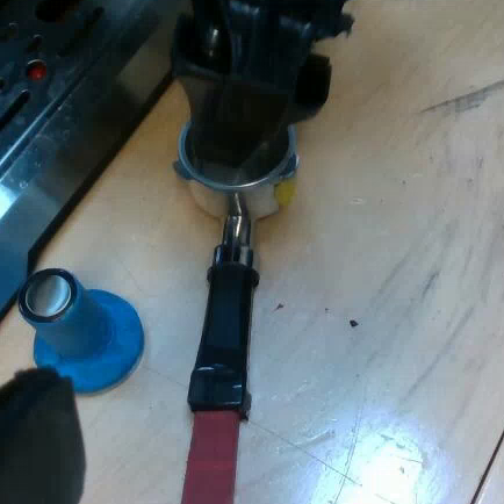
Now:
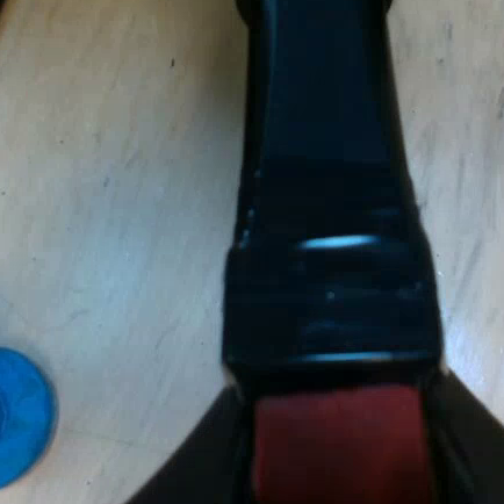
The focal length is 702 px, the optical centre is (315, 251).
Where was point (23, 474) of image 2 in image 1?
[108, 388]
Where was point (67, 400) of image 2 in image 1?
[151, 346]
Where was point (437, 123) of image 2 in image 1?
[458, 221]
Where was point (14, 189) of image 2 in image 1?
[152, 197]
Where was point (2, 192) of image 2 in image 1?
[144, 197]
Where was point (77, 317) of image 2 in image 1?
[172, 292]
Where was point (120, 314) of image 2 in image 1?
[203, 297]
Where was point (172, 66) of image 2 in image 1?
hidden
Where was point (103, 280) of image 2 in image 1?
[197, 271]
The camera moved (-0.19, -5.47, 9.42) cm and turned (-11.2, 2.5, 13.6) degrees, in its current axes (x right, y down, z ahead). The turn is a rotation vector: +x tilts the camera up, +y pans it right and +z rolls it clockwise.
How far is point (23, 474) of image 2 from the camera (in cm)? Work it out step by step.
In image 1: (108, 388)
Lens distortion: small
Without the rotation = (108, 388) rotated by (11.2, -2.5, -13.6) degrees = (102, 299)
Parallax in y = 299 − 474 = -175 px
Pixels from centre = 299 − 251 = 48 px
Depth = (focal length × move down − pixels from centre × move ahead) ÷ parallax = (702 × (-5.47) − 48 × 9.42) ÷ (-175) = (-3839.94 − 452.16) ÷ (-175) = -4292.1 ÷ (-175) = 24.5 cm
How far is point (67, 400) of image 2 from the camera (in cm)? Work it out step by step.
In image 1: (151, 346)
Lens distortion: small
Without the rotation = (151, 346) rotated by (11.2, -2.5, -13.6) degrees = (132, 249)
Parallax in y = 249 − 400 = -151 px
Pixels from centre = 249 − 251 = -2 px
Depth = (focal length × move down − pixels from centre × move ahead) ÷ parallax = (702 × (-5.47) − (-2) × 9.42) ÷ (-151) = (-3839.94 − (-18.84)) ÷ (-151) = -3821.1 ÷ (-151) = 25.3 cm
